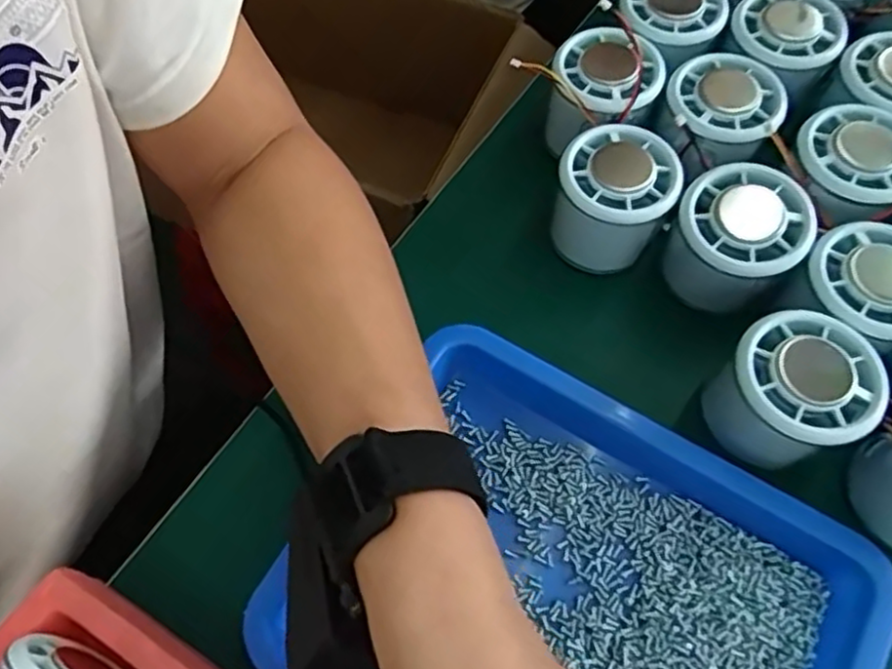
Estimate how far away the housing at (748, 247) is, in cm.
33.4
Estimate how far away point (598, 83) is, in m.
0.36
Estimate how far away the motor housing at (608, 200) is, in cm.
35.6
